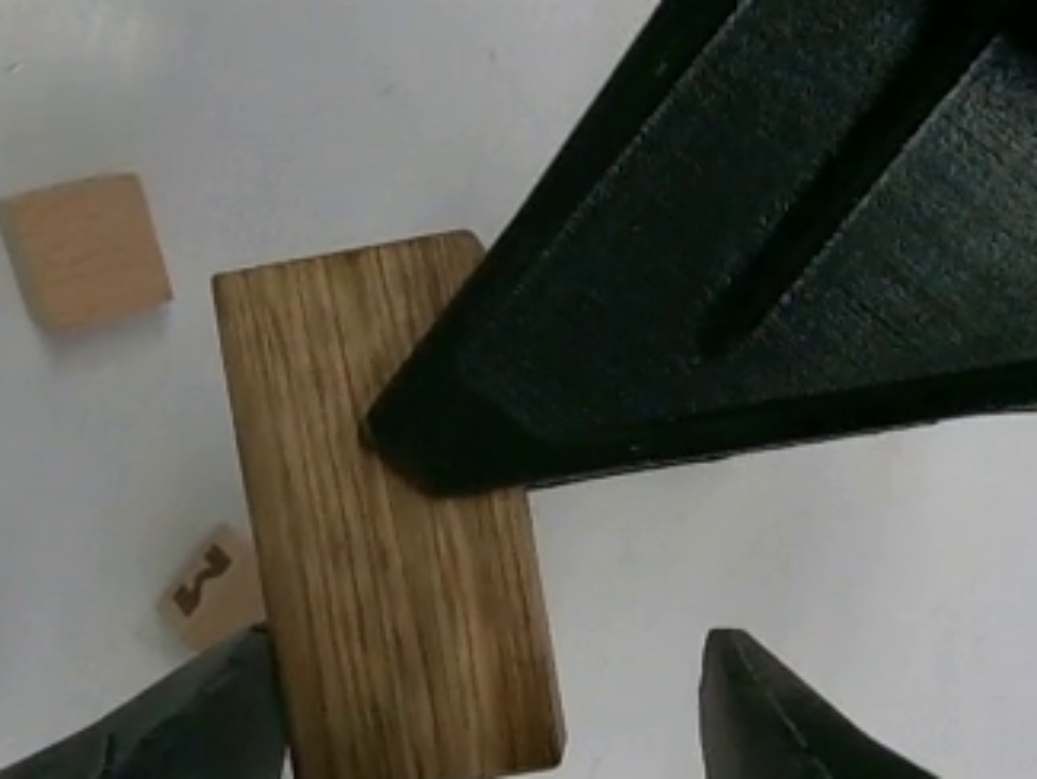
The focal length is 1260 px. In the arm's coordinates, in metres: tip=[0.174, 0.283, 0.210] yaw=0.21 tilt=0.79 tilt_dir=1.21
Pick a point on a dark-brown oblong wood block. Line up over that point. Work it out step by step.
Dark-brown oblong wood block: pixel (406, 605)
Where the gripper would land: (491, 650)
Error right in the image: about -0.012 m
Error up in the image: about 0.009 m
Image right, in the arm's axes = (cos(yaw), sin(yaw)) = (cos(0.21), sin(0.21)) = (0.978, 0.208)
Image up, in the arm's axes = (-sin(yaw), cos(yaw)) = (-0.208, 0.978)
Move = error right * image right + error up * image up = -0.012 * (0.978, 0.208) + 0.009 * (-0.208, 0.978) = (-0.014, 0.006) m
New position = tip + move = (0.174, 0.283) + (-0.014, 0.006) = (0.160, 0.289) m
Distance to move = sqrt((-0.014)^2 + 0.006^2) = 0.015 m
Lined up to begin with (within 0.02 m)? 0.015 < 0.02, so yes
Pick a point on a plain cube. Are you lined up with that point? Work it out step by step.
Plain cube: pixel (81, 237)
Where the gripper would land: (491, 650)
Error right in the image: about -0.017 m
Error up in the image: about 0.044 m
Image right, in the arm's axes = (cos(yaw), sin(yaw)) = (cos(0.21), sin(0.21)) = (0.978, 0.208)
Image up, in the arm's axes = (-sin(yaw), cos(yaw)) = (-0.208, 0.978)
Move = error right * image right + error up * image up = -0.017 * (0.978, 0.208) + 0.044 * (-0.208, 0.978) = (-0.026, 0.039) m
New position = tip + move = (0.174, 0.283) + (-0.026, 0.039) = (0.148, 0.322) m
Distance to move = sqrt((-0.026)^2 + 0.039^2) = 0.047 m
Lined up (within 0.02 m)? 0.047 >= 0.02, so no
